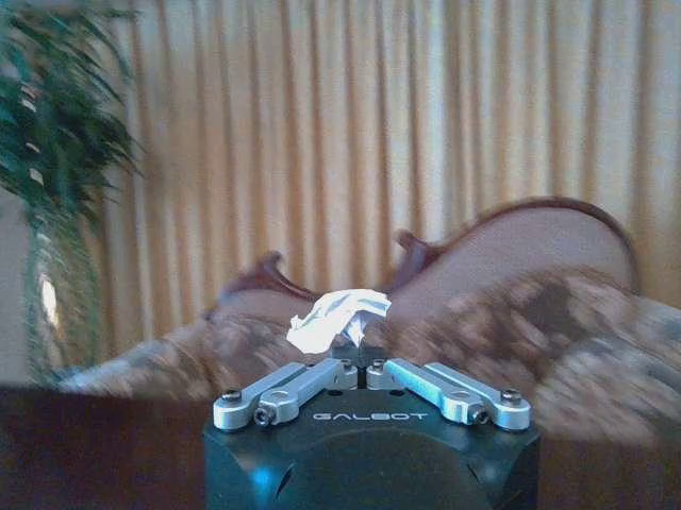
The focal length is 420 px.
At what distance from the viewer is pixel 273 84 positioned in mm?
2239

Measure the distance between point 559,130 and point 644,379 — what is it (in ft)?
4.838

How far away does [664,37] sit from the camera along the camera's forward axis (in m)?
1.820

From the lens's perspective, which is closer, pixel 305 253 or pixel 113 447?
pixel 113 447

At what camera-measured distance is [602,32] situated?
1879 millimetres

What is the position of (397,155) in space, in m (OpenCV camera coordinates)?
(0.309, -0.515, 2.096)

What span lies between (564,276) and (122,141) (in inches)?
76.59

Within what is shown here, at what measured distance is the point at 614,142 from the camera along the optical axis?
1.899 metres

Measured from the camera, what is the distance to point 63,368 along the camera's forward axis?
2.038 m

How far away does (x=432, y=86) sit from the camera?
6.598 feet

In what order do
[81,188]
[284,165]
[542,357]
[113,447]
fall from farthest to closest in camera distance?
[284,165], [81,188], [542,357], [113,447]

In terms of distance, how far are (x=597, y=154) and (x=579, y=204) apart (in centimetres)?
65.6

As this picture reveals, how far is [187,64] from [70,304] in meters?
1.440

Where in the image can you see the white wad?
(337, 318)

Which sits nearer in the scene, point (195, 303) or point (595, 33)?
point (595, 33)

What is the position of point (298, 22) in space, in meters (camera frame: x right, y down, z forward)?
(-0.197, -1.236, 2.172)

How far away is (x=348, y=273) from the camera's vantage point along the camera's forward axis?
224.8 cm

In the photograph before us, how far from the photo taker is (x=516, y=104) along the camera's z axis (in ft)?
6.565
